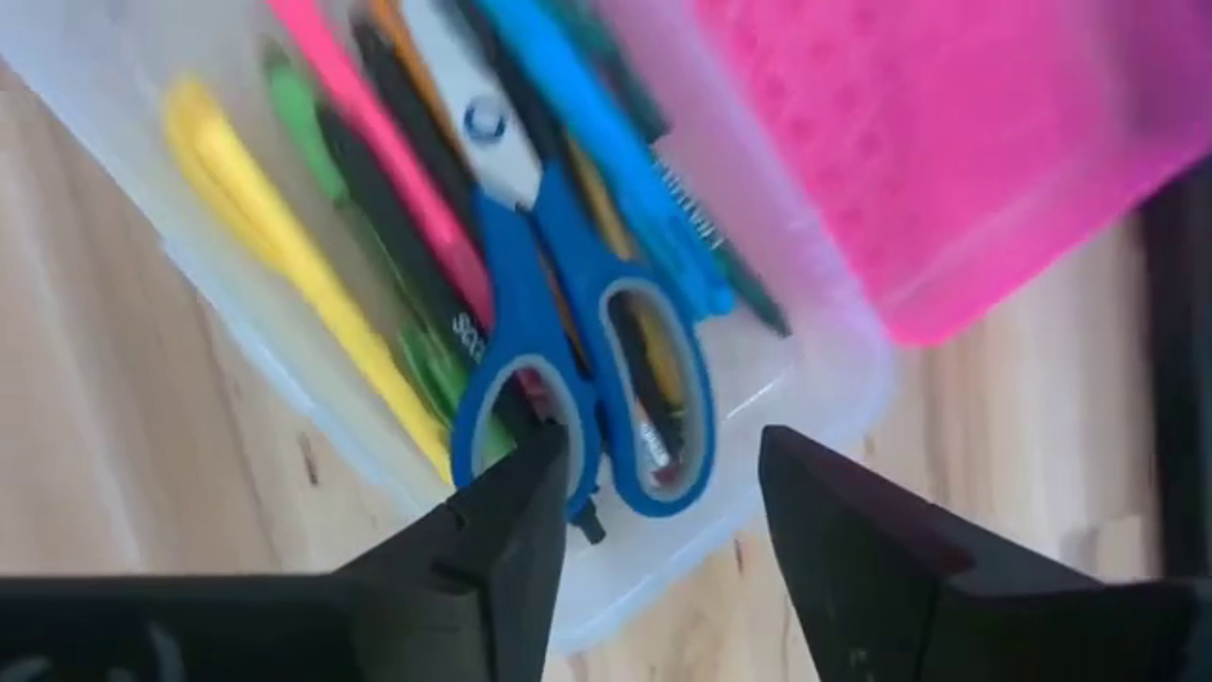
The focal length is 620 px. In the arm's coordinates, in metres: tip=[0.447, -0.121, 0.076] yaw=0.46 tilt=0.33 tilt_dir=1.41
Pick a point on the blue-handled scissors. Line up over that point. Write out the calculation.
Blue-handled scissors: pixel (567, 341)
Where the gripper would land: (603, 394)
Error right in the image: about -0.009 m
Error up in the image: about 0.015 m
Image right, in the arm's axes = (cos(yaw), sin(yaw)) = (cos(0.46), sin(0.46)) = (0.896, 0.444)
Image up, in the arm's axes = (-sin(yaw), cos(yaw)) = (-0.444, 0.896)
Move = error right * image right + error up * image up = -0.009 * (0.896, 0.444) + 0.015 * (-0.444, 0.896) = (-0.015, 0.009) m
New position = tip + move = (0.447, -0.121) + (-0.015, 0.009) = (0.432, -0.112) m
Length of the move = sqrt((-0.015)^2 + 0.009^2) = 0.017 m
Already lined up (within 0.02 m)? 0.017 < 0.02, so yes
